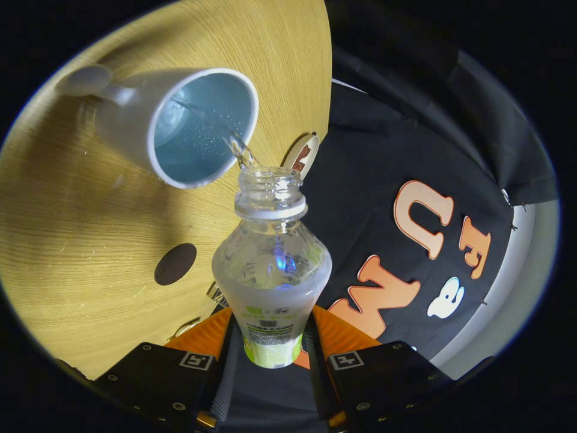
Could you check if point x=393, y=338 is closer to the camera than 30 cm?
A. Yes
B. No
B. No
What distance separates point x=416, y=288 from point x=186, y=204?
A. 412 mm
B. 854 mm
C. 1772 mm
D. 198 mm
B. 854 mm
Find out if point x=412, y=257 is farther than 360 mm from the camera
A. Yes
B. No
A. Yes
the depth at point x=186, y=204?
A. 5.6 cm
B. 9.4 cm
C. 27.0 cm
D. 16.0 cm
C. 27.0 cm
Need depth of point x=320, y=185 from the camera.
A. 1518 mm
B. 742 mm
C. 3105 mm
B. 742 mm
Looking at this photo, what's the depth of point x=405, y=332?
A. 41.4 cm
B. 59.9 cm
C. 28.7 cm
B. 59.9 cm
